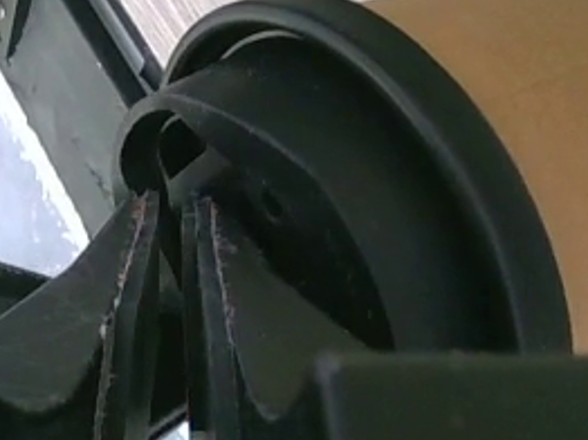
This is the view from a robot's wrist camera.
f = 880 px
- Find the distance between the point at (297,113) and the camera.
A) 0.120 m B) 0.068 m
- A) 0.120 m
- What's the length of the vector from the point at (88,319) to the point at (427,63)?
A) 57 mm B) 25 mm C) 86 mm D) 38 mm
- A) 57 mm
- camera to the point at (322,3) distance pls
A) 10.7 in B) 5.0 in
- B) 5.0 in
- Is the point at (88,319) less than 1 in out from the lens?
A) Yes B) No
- B) No
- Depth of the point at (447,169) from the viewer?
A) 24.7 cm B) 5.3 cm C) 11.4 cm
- C) 11.4 cm
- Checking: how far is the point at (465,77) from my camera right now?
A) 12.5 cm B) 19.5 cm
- A) 12.5 cm
